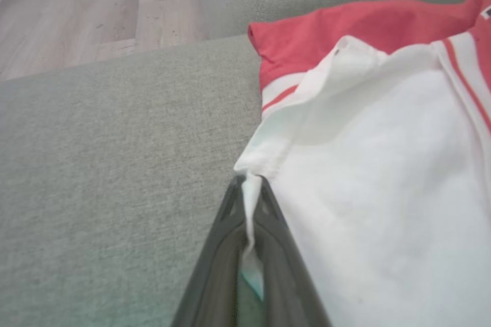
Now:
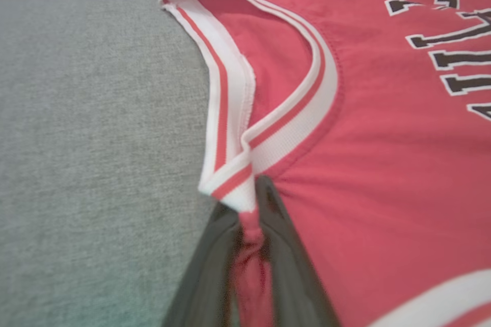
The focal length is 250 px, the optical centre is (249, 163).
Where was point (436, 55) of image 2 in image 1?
out of view
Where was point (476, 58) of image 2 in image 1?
out of view
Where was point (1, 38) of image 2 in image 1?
[50, 145]
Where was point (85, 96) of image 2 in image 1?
[164, 246]
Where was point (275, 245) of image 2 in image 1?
on the gripper
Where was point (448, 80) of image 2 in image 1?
out of view
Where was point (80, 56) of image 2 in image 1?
[147, 176]
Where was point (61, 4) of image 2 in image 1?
[113, 93]
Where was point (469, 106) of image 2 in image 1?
out of view
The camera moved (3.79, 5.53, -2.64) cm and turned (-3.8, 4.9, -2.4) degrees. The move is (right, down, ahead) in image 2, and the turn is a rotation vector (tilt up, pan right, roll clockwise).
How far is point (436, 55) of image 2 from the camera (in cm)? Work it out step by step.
In image 1: out of view, so can't triangulate
Depth: about 13.2 cm
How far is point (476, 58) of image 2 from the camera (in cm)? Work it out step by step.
In image 1: out of view, so can't triangulate
Depth: about 13.2 cm
